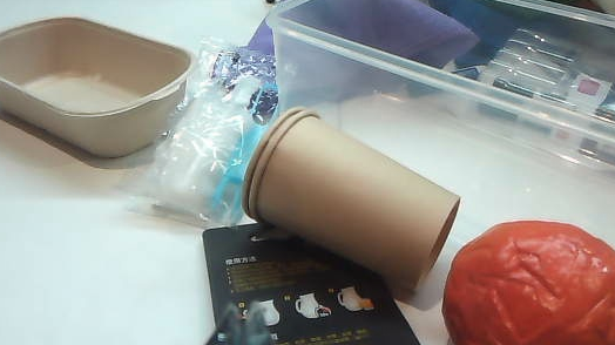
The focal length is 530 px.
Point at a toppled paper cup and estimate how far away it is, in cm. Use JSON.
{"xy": [352, 197], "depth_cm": 26.5}
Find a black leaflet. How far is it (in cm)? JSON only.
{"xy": [316, 319], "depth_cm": 25.8}
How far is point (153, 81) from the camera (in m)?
0.435
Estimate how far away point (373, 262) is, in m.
0.272
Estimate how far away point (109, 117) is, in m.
0.345
